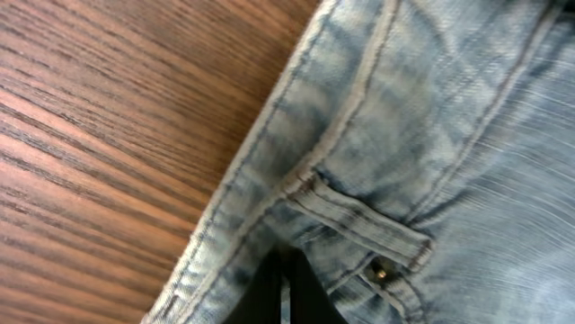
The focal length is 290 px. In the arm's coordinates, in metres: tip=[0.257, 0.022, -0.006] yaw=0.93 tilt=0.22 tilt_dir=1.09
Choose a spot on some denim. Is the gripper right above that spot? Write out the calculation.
Denim: at (404, 162)
Going straight down, the gripper lands at: (281, 251)
Gap right in the image: about 0.040 m
Gap up in the image: about 0.032 m
Image right, in the arm's axes = (cos(yaw), sin(yaw)) = (cos(0.93), sin(0.93)) = (0.598, 0.802)
Image up, in the arm's axes = (-sin(yaw), cos(yaw)) = (-0.802, 0.598)
Move = gap right * image right + gap up * image up = 0.040 * (0.598, 0.802) + 0.032 * (-0.802, 0.598) = (-0.002, 0.051) m
New position = tip + move = (0.257, 0.022) + (-0.002, 0.051) = (0.255, 0.073) m
Length of the move = sqrt((-0.002)^2 + 0.051^2) = 0.051 m
Lined up (within 0.02 m)? 0.051 >= 0.02, so no
